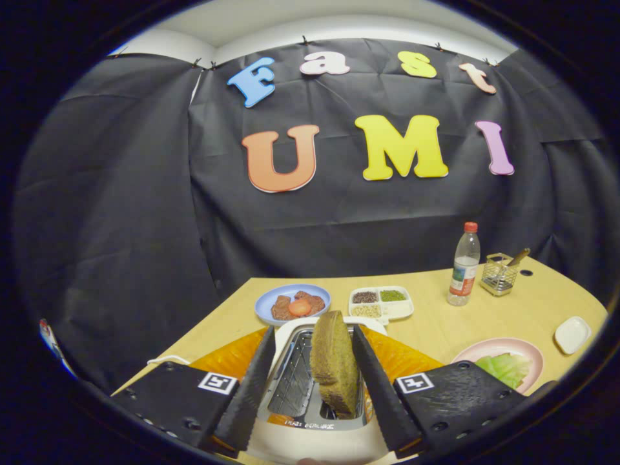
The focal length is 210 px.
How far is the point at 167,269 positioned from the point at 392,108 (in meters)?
1.16

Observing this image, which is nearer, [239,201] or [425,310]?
[425,310]

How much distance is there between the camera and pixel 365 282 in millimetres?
635

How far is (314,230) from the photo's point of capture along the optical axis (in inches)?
31.63

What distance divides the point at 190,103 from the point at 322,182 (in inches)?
31.16

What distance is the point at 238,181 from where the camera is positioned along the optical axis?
78.8 cm

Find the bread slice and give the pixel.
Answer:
(333, 363)

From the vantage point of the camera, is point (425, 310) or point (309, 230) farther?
point (309, 230)

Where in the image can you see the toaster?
[316, 400]

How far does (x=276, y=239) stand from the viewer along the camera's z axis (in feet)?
2.71

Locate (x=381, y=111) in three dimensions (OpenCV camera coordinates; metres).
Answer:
(0.282, -0.574, 0.675)

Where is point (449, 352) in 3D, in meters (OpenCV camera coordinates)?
(0.257, 0.259, 0.253)

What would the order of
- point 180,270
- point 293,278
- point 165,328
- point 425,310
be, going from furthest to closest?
point 293,278 > point 180,270 > point 165,328 > point 425,310

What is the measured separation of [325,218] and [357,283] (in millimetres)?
309

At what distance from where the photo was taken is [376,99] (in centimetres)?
66.2

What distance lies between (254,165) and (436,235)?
81.5 cm

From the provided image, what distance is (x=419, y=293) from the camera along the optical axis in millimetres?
505

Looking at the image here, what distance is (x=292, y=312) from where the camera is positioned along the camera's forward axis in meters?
0.48

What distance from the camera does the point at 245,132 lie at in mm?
763
